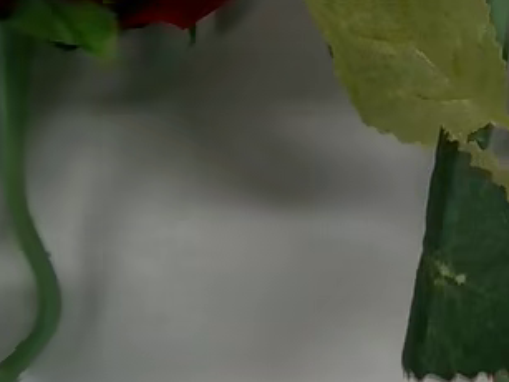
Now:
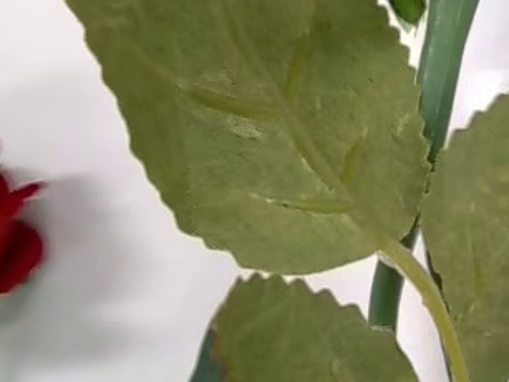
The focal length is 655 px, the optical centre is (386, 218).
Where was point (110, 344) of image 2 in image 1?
[360, 193]
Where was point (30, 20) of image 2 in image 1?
out of view
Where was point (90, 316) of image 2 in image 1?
[329, 131]
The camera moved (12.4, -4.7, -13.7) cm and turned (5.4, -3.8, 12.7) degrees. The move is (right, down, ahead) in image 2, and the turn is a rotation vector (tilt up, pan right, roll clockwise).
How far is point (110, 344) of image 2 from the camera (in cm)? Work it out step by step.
Same point in image 1: (360, 193)
Lens distortion: small
Without the rotation = (360, 193) rotated by (-5.4, 3.8, -12.7) degrees = (405, 256)
Parallax in x = 405 - 110 = 295 px
Pixels from centre = 405 - 386 = 19 px
Depth = (focal length · move right - pixels from centre · move ahead) / parallax = (655 · 12.4 - 19 · (-13.7)) / 295 = (8122 - (-260.3)) / 295 = 8382.3 / 295 = 28.4 cm
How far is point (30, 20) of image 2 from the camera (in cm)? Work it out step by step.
Same point in image 1: out of view, so can't triangulate
Estimated depth ≈ 29.7 cm
